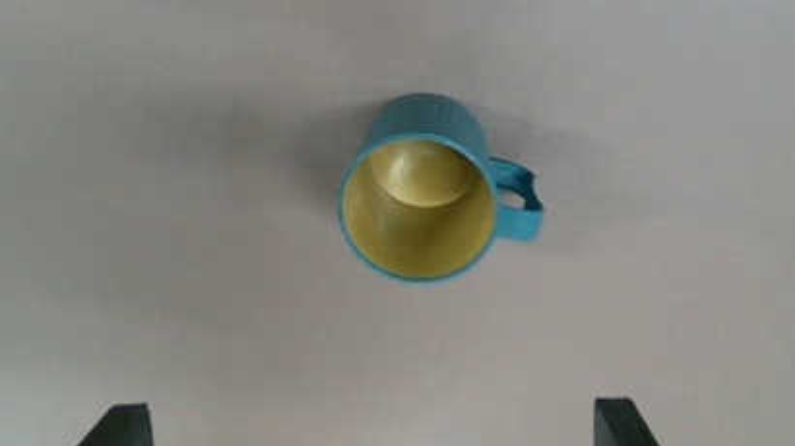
you're the gripper. is the cup at x=421, y=206 less than 70 centimetres from your fingertips? Yes
